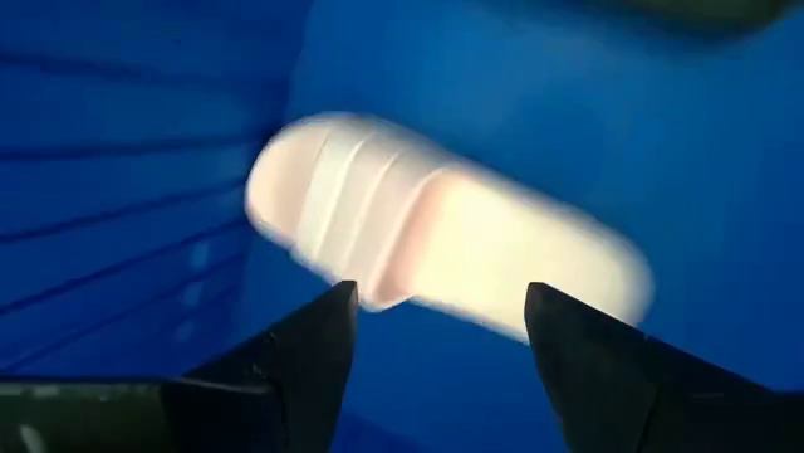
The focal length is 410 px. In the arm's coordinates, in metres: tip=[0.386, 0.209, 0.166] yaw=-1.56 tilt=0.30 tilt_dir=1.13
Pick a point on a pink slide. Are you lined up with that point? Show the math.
Pink slide: at (440, 253)
Spot straight below the gripper: (485, 213)
Offset right in the picture ≈ -0.025 m
Offset up in the picture ≈ -0.025 m
Picture right, in the arm's axes = (cos(yaw), sin(yaw)) = (cos(-1.56), sin(-1.56)) = (0.011, -1.000)
Picture up, in the arm's axes = (-sin(yaw), cos(yaw)) = (1.000, 0.011)
Move = offset right · picture right + offset up · picture up = -0.025 · (0.011, -1.000) + (-0.025) · (1.000, 0.011) = (-0.025, 0.025) m
Target = tip + move = (0.386, 0.209) + (-0.025, 0.025) = (0.361, 0.234) m
Length of the move = √((-0.025)² + 0.025²) = 0.035 m
Lined up (within 0.02 m)? 0.035 ≥ 0.02, so no
